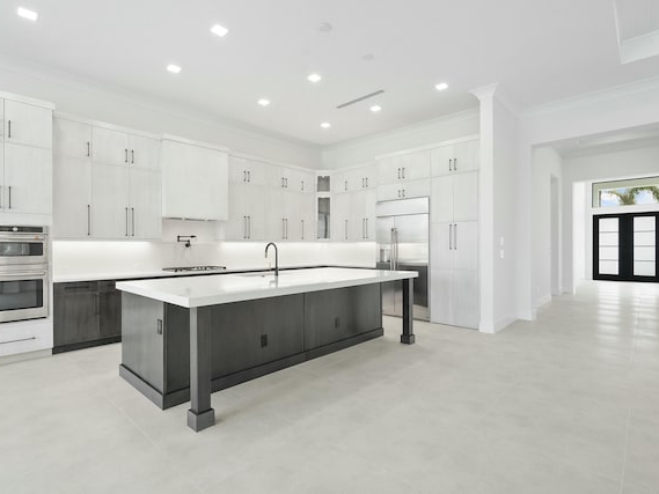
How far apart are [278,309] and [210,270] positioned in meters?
2.47

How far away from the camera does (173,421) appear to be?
2.45 meters

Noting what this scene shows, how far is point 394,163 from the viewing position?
6101 millimetres

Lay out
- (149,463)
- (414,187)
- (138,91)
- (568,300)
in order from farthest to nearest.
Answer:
(568,300), (414,187), (138,91), (149,463)

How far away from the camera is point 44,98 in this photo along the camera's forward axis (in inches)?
171

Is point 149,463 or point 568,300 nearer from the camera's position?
point 149,463

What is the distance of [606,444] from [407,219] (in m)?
4.04

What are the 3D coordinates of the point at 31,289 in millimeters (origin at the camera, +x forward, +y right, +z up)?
(3777, -3092, -444)

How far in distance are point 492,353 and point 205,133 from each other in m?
5.20

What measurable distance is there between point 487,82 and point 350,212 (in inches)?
122

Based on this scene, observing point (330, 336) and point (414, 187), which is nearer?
point (330, 336)

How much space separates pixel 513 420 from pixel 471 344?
1.99m

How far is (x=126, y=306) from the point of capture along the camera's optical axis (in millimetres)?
3174

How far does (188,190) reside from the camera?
17.3 ft

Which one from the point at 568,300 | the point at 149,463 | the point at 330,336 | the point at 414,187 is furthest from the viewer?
the point at 568,300

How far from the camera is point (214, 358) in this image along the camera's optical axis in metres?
3.00

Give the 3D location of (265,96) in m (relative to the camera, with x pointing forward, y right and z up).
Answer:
(5.19, -0.90, 2.11)

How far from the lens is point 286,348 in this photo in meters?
3.57

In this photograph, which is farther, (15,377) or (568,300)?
(568,300)

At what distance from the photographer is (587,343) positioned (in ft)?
14.8

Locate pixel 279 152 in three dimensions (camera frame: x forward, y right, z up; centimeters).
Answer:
(726, -98, 186)

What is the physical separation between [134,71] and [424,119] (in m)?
4.34

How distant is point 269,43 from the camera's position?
12.4 ft
